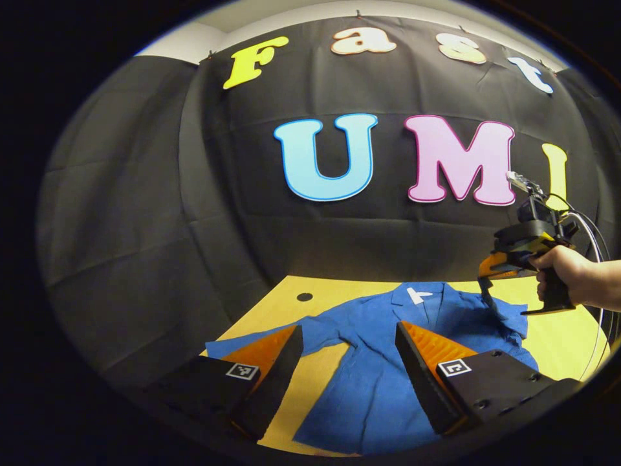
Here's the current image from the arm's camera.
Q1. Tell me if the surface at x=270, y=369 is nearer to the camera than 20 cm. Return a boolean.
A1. true

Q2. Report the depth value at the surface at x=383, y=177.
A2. 58.7 cm from the camera.

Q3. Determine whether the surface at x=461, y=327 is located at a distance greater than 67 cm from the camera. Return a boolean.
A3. false

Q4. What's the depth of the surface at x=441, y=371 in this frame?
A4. 5.7 cm.

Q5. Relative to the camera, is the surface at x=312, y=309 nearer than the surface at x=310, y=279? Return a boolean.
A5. true

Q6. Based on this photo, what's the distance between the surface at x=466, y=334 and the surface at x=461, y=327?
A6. They're about 3.8 cm apart.

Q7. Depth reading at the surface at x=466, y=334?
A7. Around 34.1 cm.

